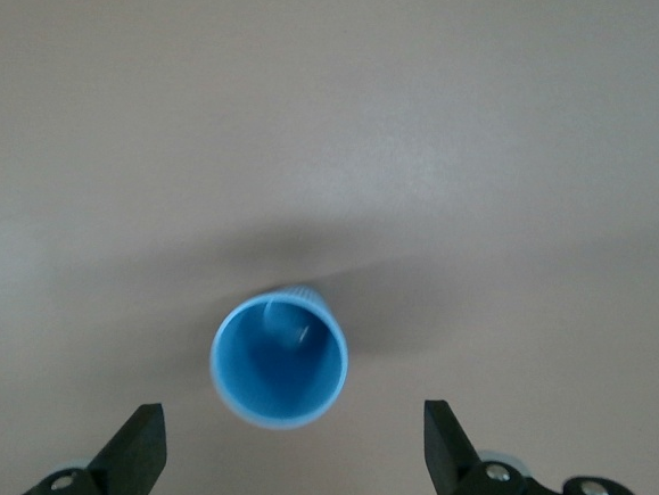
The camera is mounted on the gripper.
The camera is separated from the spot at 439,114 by thirty-five centimetres.
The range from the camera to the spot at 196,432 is thirty-eight centimetres.
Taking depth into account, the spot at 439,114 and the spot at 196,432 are thirty-four centimetres apart.
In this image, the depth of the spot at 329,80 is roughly thirty-five centimetres.
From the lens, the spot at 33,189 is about thirty-six centimetres away.
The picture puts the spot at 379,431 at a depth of thirty-eight centimetres.
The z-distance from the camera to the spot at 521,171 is thirty-six centimetres.
